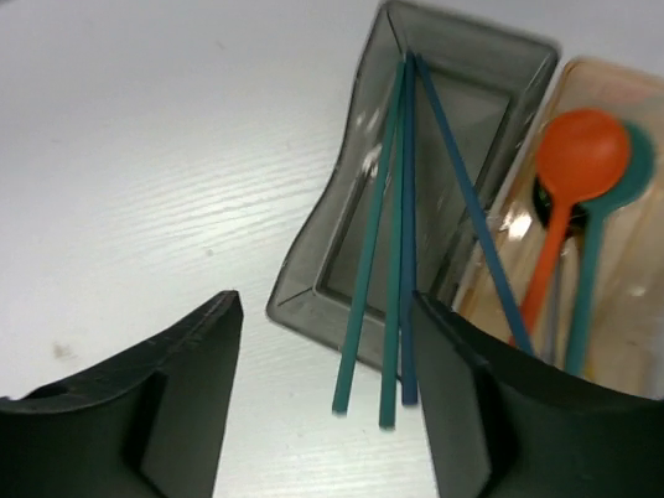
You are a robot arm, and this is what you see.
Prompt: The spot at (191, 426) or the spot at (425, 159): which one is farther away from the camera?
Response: spot at (425, 159)

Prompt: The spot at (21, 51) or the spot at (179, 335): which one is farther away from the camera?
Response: spot at (21, 51)

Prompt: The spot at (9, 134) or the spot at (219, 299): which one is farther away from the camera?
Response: spot at (9, 134)

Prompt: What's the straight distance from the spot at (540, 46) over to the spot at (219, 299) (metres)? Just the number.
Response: 0.164

